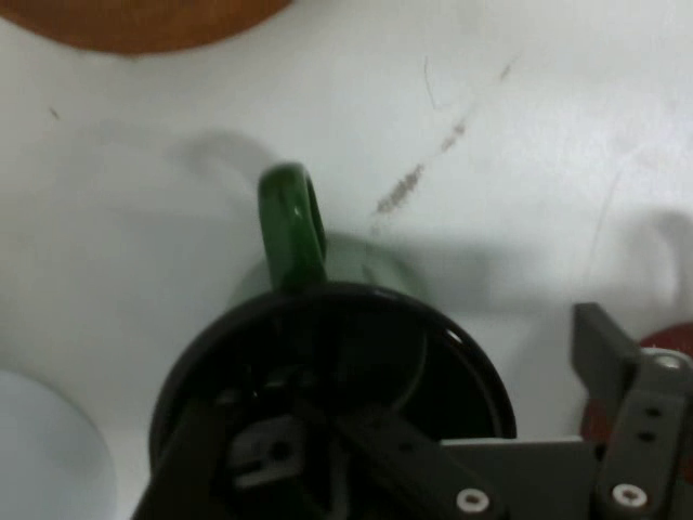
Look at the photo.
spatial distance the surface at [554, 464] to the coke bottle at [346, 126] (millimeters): coke bottle not visible
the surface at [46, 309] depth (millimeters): 229
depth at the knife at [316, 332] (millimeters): no knife in this image
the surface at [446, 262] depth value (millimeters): 231
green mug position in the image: [357, 272]
